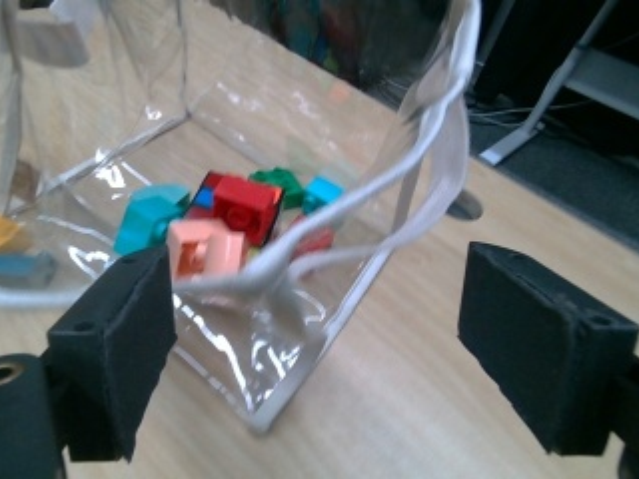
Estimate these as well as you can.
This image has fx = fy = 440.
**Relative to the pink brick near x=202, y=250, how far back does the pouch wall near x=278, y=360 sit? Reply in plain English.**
Subtracting the depth of the pink brick near x=202, y=250 from that of the pouch wall near x=278, y=360 gives 5.1 centimeters.

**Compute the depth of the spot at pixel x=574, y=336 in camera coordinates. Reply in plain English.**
In this image, the depth of the spot at pixel x=574, y=336 is roughly 7.0 centimeters.

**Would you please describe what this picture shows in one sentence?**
A clear plastic pouch with pale edging holds colourful toy building bricks on a light wooden surface, with two black gripper jaws in the foreground.

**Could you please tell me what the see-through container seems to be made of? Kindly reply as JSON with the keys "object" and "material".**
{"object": "see-through container", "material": "clear flexible plastic"}

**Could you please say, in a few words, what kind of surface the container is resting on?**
A light wood-grain tabletop.

